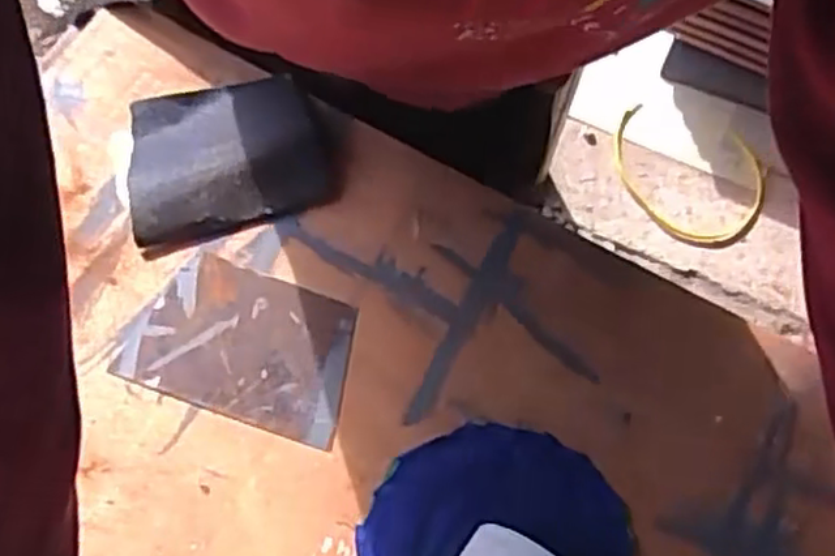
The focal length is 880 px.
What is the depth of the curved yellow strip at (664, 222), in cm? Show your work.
Opposite edges: (613, 157), (763, 211)
Real span ≈ 27.9 cm
Apparent span = √((763 - 613)² + (211 - 157)²) = 159 px
Depth = focal length · real span / apparent span = 880 · 27.9 / 159 = 154.4 cm
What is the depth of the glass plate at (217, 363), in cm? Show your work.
Opposite edges: (127, 325), (341, 404)
Real span ≈ 15.2 cm
Apparent span = √((341 - 127)² + (404 - 325)²) = 228 px
Depth = focal length · real span / apparent span = 880 · 15.2 / 228 = 58.7 cm
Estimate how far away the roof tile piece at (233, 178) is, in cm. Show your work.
Opposite edges: (126, 183), (337, 141)
Real span ≈ 15.1 cm
Apparent span = √((337 - 126)² + (183 - 141)²) = 215 px
Depth = focal length · real span / apparent span = 880 · 15.1 / 215 = 61.8 cm
